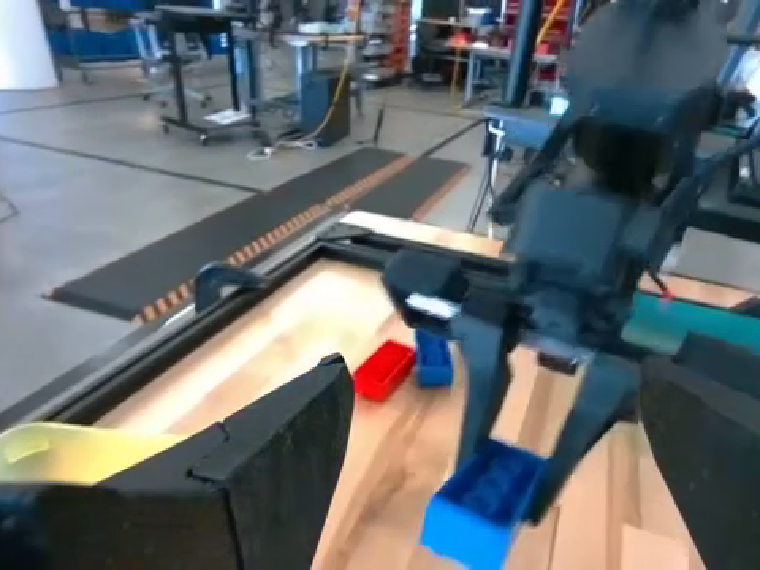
Measuring the red block near [387, 366]'s sideways offset from the gripper along the camera's right-to-left axis, is it negative or positive?
Answer:
positive
If the screen darkens row by row starting at the bottom, which of the blue block near [477, 507] or the red block near [387, 366] goes dark first?
Answer:
the blue block
